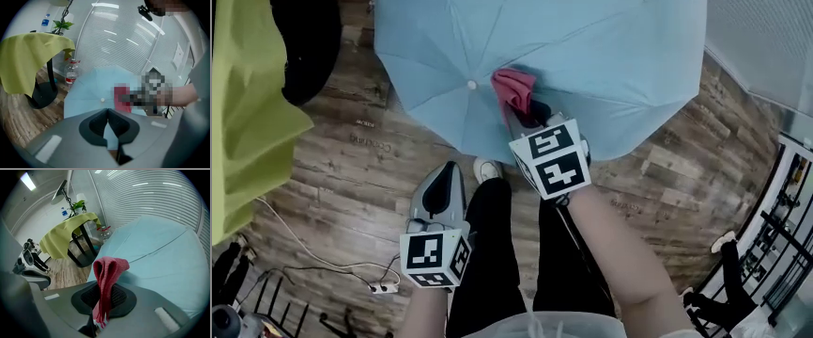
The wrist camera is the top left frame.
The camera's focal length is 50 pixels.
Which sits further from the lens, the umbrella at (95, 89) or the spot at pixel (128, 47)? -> spot at pixel (128, 47)
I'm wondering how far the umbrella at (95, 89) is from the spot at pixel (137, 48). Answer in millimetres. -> 806
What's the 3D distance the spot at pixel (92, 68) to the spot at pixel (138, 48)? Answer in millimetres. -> 727
